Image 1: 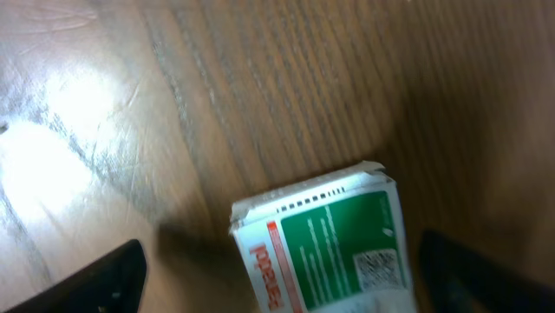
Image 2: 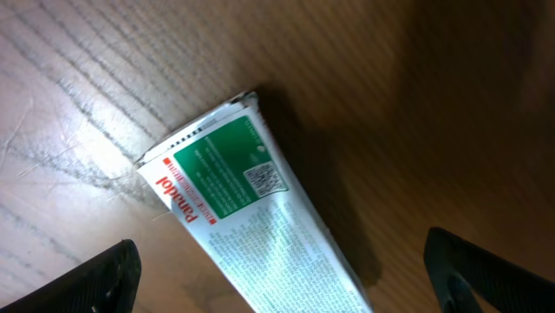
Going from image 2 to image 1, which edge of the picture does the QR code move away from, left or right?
Left.
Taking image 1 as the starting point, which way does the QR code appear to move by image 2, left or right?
Left.
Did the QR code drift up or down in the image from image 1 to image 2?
Up.
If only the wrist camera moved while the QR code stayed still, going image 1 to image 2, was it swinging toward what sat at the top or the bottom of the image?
The bottom.
